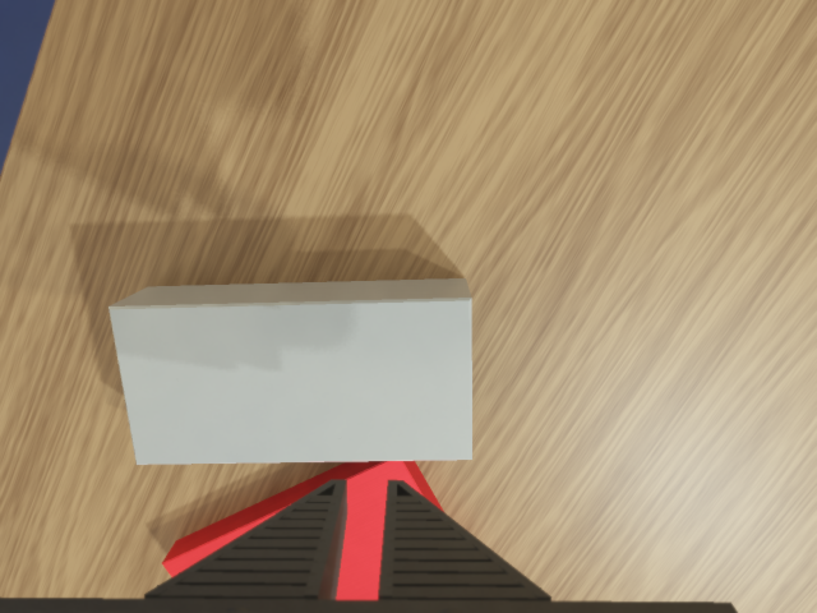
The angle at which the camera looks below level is 75 degrees.
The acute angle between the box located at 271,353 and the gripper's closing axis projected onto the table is 2 degrees.
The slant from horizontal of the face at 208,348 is 0 degrees.
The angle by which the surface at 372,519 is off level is 0 degrees.
